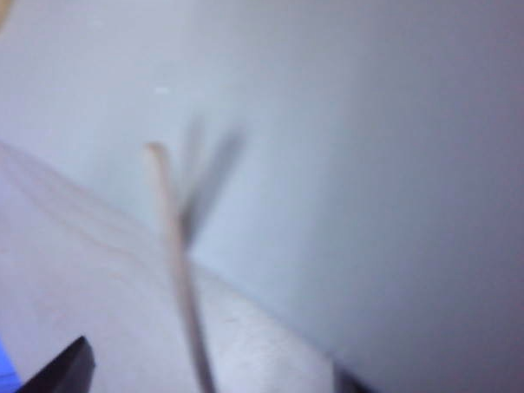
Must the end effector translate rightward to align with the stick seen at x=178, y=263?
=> no
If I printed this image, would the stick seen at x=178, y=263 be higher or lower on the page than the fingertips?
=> higher
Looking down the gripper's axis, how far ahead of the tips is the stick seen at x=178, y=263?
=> approximately 6.2 cm
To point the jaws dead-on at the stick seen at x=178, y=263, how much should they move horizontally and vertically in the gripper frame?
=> 2.3 cm left and 3.5 cm down
